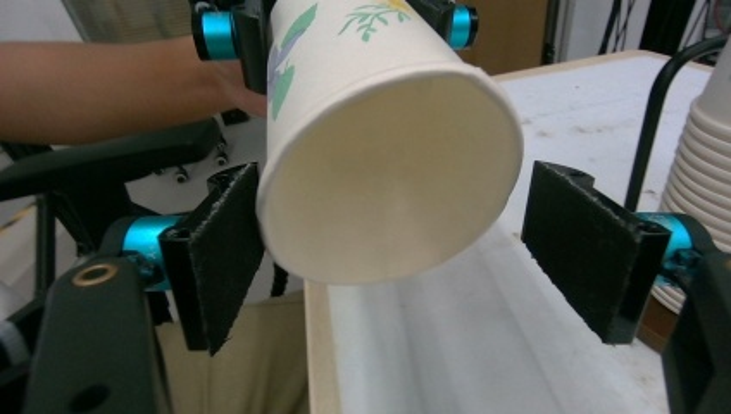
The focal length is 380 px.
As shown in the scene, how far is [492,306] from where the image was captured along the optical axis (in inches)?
8.86

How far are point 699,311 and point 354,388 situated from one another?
0.167 m

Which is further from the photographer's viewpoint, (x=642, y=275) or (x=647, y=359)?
(x=647, y=359)

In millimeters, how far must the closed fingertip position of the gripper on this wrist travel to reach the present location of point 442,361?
121

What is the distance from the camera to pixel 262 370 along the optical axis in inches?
13.07

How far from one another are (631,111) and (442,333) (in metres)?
0.364

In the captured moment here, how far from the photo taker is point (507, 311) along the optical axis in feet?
0.723

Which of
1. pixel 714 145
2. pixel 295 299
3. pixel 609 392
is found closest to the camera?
pixel 714 145

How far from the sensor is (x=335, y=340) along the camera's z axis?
222mm

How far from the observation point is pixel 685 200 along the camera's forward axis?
0.172m

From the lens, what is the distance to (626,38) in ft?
5.834

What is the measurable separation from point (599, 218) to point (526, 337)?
0.485 ft

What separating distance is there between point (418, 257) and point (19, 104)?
1.270 feet

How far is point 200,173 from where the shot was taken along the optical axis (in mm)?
2040

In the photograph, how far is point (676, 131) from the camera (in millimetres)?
361

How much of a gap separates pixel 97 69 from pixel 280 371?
304 mm

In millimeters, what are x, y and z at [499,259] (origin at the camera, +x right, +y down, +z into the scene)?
(92, 36, 256)

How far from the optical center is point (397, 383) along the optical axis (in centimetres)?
19.4

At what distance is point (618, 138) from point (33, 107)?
53.6 centimetres

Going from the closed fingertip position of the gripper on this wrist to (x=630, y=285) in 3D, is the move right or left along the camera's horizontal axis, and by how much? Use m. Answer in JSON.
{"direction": "right", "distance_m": 0.044}

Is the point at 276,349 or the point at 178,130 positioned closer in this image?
the point at 276,349

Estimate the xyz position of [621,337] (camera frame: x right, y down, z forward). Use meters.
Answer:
(0.054, 0.027, 0.078)

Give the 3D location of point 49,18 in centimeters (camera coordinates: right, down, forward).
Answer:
(-185.4, -110.6, 219.0)

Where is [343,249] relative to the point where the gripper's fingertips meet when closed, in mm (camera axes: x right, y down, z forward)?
(-15, 5, -8)

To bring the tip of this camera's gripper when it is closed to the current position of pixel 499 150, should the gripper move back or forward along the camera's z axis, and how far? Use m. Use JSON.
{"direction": "back", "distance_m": 0.019}

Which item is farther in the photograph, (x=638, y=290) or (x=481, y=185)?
(x=481, y=185)

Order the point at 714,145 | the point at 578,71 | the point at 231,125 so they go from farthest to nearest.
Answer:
1. the point at 231,125
2. the point at 578,71
3. the point at 714,145
